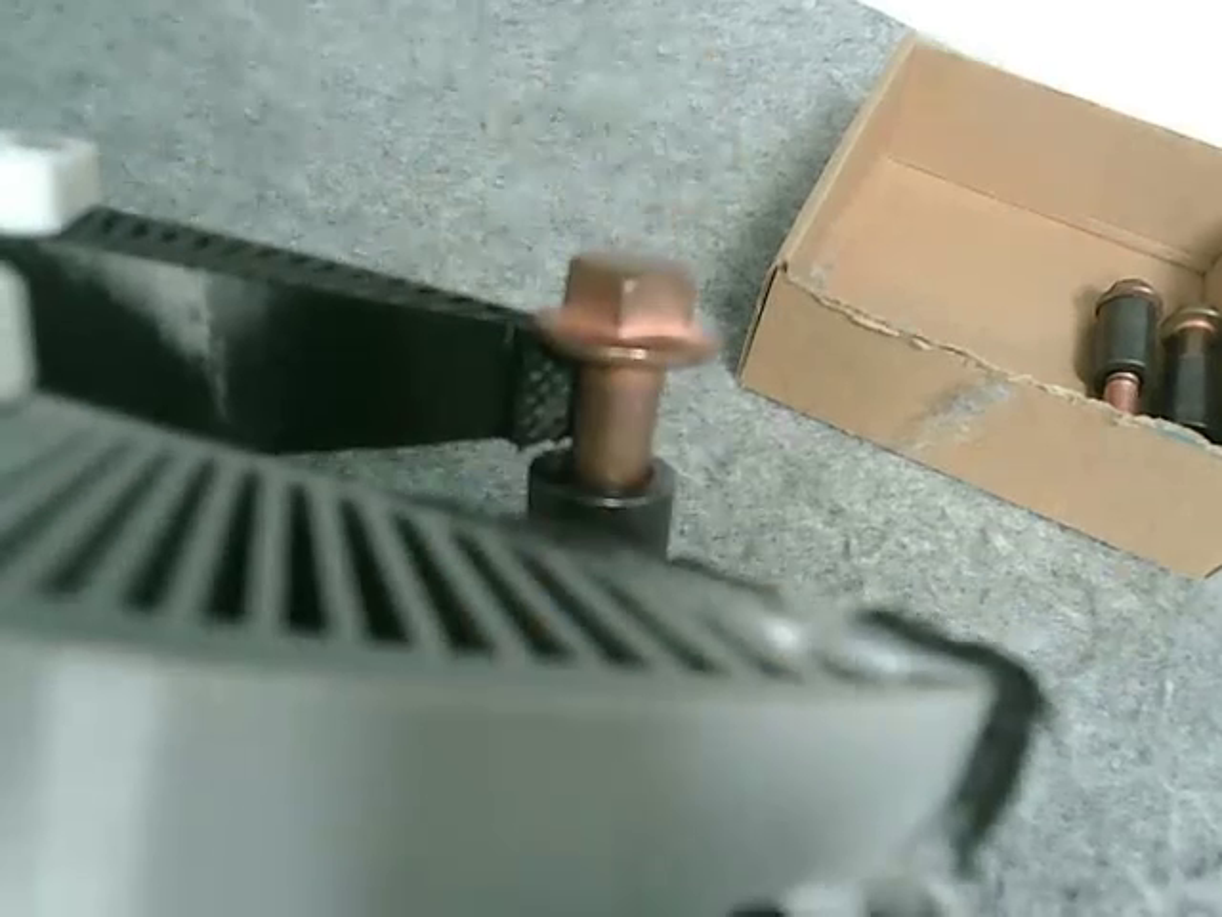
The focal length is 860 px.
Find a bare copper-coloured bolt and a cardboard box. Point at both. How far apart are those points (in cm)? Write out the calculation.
Bare copper-coloured bolt: pixel (625, 323), depth ≈ 8.4 cm
Cardboard box: pixel (982, 201), depth ≈ 34.5 cm
Offset in the image plane ≈ 16.6 cm
Depth offset = 34.5 − 8.4 = 26.1 cm
Distance = √(offset in the image plane² + depth offset²) = √(16.6² + 26.1²) = 30.9 cm
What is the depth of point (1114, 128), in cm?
31.1
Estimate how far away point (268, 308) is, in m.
0.090
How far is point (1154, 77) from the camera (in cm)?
37.8
